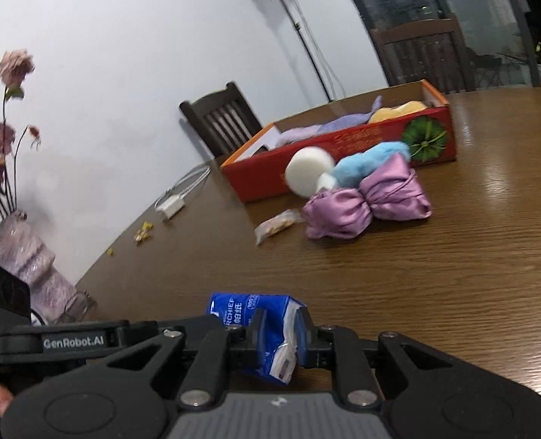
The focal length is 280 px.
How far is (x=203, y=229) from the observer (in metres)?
0.44

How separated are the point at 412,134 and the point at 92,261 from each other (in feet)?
2.46

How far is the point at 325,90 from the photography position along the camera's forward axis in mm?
1642

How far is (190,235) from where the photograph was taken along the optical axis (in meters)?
0.45

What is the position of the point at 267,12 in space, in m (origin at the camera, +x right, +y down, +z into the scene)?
(-0.033, -1.440, 1.576)

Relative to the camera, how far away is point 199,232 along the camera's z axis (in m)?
0.44

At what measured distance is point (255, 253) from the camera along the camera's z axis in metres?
0.31

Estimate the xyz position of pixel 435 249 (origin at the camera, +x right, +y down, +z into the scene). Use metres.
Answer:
(0.130, 0.021, 0.196)

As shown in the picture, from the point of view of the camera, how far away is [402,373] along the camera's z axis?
60 mm

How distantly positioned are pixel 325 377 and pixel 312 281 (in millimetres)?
92

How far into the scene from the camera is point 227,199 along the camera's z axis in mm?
510

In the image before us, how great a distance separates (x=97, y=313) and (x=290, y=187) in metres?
0.36

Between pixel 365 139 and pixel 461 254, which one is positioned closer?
pixel 461 254

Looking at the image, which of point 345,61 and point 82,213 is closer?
point 82,213

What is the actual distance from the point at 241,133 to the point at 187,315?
100.5 centimetres

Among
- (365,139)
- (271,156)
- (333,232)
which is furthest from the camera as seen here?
(271,156)

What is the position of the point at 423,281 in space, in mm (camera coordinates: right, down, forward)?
(109, 42, 177)

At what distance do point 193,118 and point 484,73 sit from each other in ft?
6.26

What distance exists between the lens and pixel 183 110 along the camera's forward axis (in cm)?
90.7

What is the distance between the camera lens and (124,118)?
0.77 metres

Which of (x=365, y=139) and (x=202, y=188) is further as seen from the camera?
(x=202, y=188)

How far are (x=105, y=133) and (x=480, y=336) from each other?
90.4cm

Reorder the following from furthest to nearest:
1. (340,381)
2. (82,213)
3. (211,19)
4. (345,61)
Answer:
(345,61)
(211,19)
(82,213)
(340,381)
